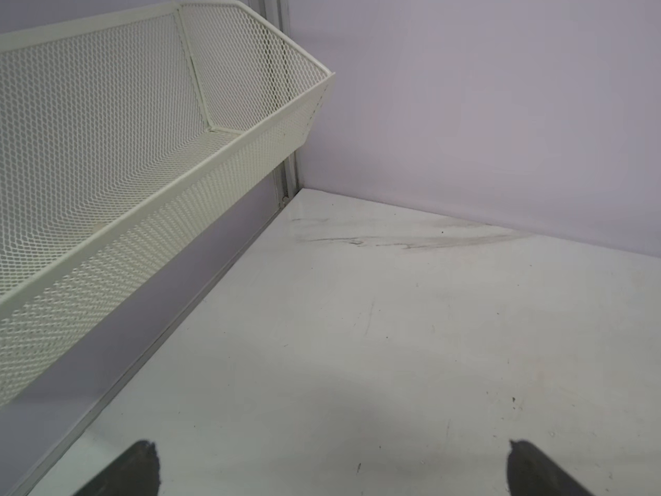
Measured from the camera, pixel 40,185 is 22.1 cm away.
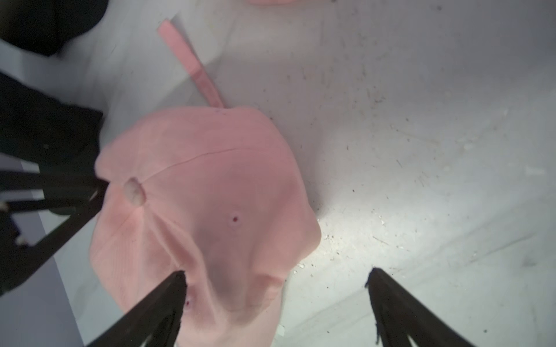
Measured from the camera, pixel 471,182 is 13.5 cm away.
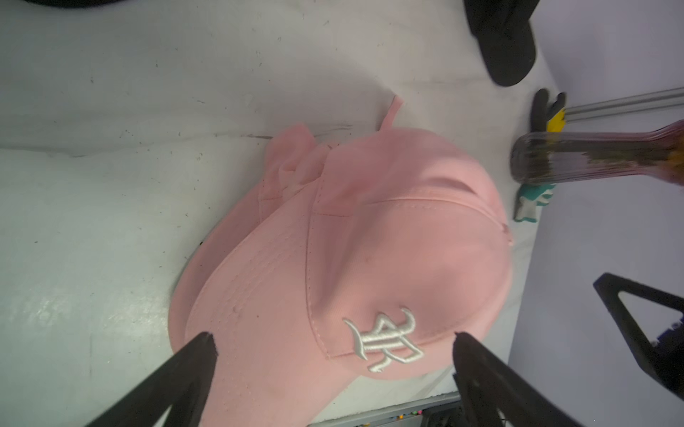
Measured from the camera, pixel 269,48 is 21.2 cm away.
